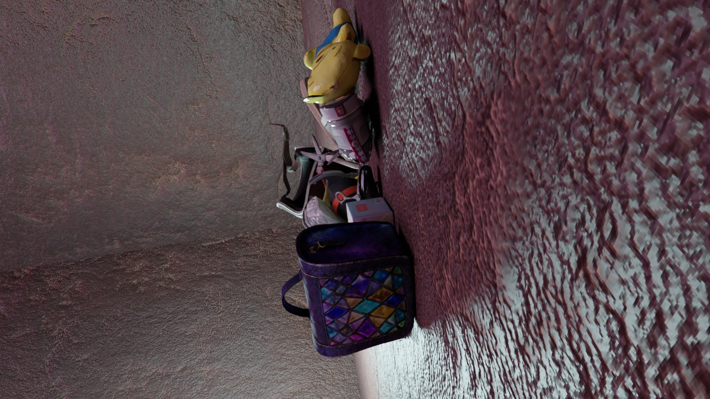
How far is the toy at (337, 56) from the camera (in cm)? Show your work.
Opposite edges: (354, 28), (303, 100)
True size across the view ~ 16.9 cm
Size in the image = sqrt((354 - 303)**2 + (100 - 28)**2) = 88 px
Focal length ~ 510 px
Depth = focal length * true size / size in the image = 510 * 16.9 / 88 = 97.9 cm
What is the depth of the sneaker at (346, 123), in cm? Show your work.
Opposite edges: (338, 98), (363, 163)
True size across the view ~ 14.0 cm
Size in the image = sqrt((363 - 338)**2 + (163 - 98)**2) = 70 px
Depth = focal length * true size / size in the image = 510 * 14.0 / 70 = 102.0 cm
